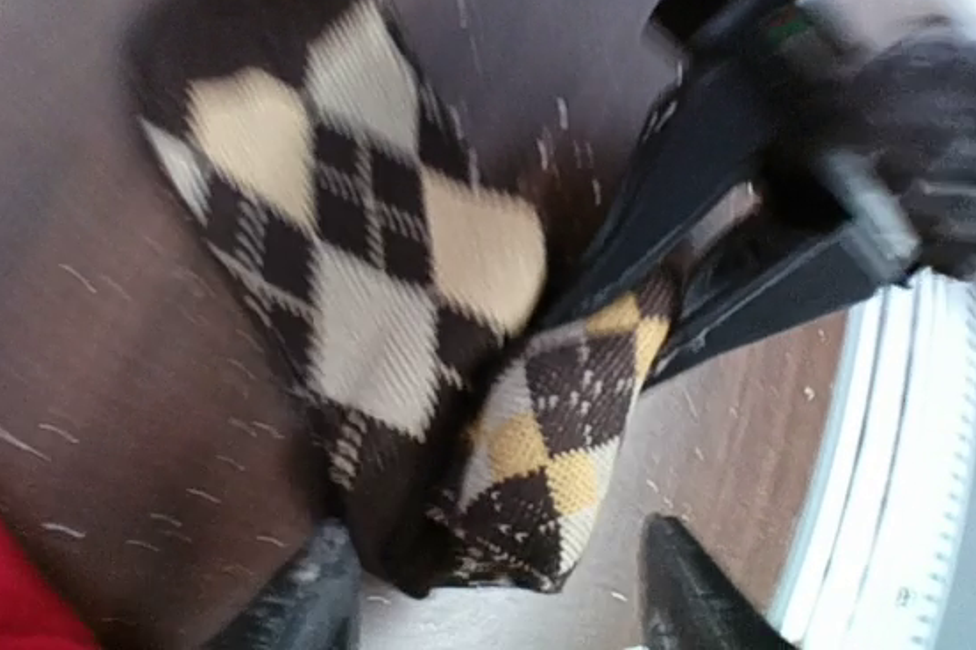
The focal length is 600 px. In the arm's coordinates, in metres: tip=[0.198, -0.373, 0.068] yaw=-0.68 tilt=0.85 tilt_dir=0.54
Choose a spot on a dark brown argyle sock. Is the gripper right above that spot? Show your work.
Dark brown argyle sock: pixel (353, 208)
Where the gripper would land: (455, 527)
Error right in the picture ≈ -0.023 m
Error up in the picture ≈ 0.079 m
Picture right, in the arm's axes = (cos(yaw), sin(yaw)) = (cos(-0.68), sin(-0.68)) = (0.778, -0.629)
Picture up, in the arm's axes = (-sin(yaw), cos(yaw)) = (0.629, 0.778)
Move = error right × picture right + error up × picture up = -0.023 × (0.778, -0.629) + 0.079 × (0.629, 0.778) = (0.032, 0.076) m
New position = tip + move = (0.198, -0.373) + (0.032, 0.076) = (0.230, -0.297) m
Distance to move = √(0.032² + 0.076²) = 0.082 m
Lined up (within 0.02 m)? 0.082 ≥ 0.02, so no
